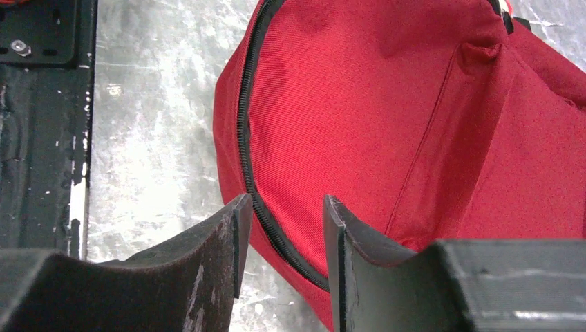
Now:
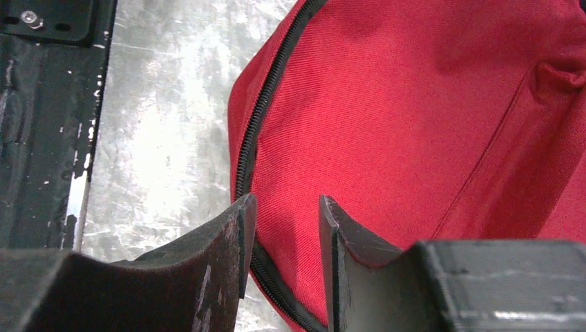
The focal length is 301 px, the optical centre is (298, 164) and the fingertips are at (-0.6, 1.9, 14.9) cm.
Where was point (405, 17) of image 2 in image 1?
[349, 11]
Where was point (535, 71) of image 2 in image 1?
[460, 49]
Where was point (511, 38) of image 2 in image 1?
[436, 23]
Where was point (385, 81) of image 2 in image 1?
[340, 69]
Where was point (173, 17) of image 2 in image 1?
[149, 36]
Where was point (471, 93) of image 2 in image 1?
[412, 71]
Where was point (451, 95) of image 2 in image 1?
[395, 76]
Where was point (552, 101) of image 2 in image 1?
[476, 71]
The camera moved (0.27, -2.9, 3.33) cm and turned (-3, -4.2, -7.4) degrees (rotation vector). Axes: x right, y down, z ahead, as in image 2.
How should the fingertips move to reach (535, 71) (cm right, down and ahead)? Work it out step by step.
In image 1: (460, 49)
Lens distortion: small
Without the rotation = (460, 49) rotated by (3, 4.2, 7.4) degrees = (509, 50)
Disparity in x = 509 - 535 = -26 px
Pixels from centre = 509 - 298 = 211 px
Depth = (focal length · move right - pixels from centre · move ahead) / disparity = (301 · 0.27 - 211 · 3.33) / (-26) = (81.27 - 702.63) / (-26) = -621.36 / (-26) = 23.9 cm
Right of the camera ≈ 19.1 cm
Down from the camera ≈ -7.5 cm
From the fingertips = (right, down, depth) - fingertips = (19.1, -7.5, 23.9) - (-0.6, 1.9, 14.9) = (19.7, -9.4, 9.0) cm
Between the fingers? no
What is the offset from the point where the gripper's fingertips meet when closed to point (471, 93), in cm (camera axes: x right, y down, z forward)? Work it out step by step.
In image 1: (412, 71)
Lens distortion: small
Without the rotation = (412, 71) rotated by (3, 4.2, 7.4) degrees = (453, 68)
Disparity in y = 68 - 93 = -25 px
Pixels from centre = 68 - 164 = -96 px
Depth = (focal length · move down - pixels from centre · move ahead) / disparity = (301 · (-2.9) - (-96) · 3.33) / (-25) = (-872.9 - (-319.68)) / (-25) = -553.22 / (-25) = 22.1 cm
Right of the camera ≈ 12.9 cm
Down from the camera ≈ -5.3 cm
From the fingertips = (right, down, depth) - fingertips = (12.9, -5.3, 22.1) - (-0.6, 1.9, 14.9) = (13.5, -7.2, 7.2) cm
Between the fingers? no
